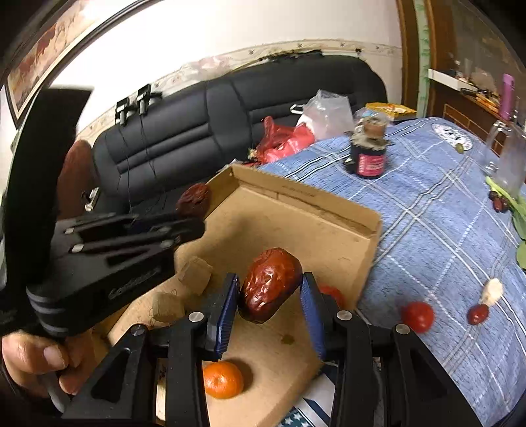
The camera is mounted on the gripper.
The dark jar sits 24 centimeters from the camera.
Comparing how far the larger glossy red date and the blue checked tablecloth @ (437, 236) are from the camera, the nearer is the larger glossy red date.
Straight-line distance, the blue checked tablecloth to the larger glossy red date @ (269, 284): 22 centimeters.
A gripper closing on the larger glossy red date needs an opening of about 3 centimeters.
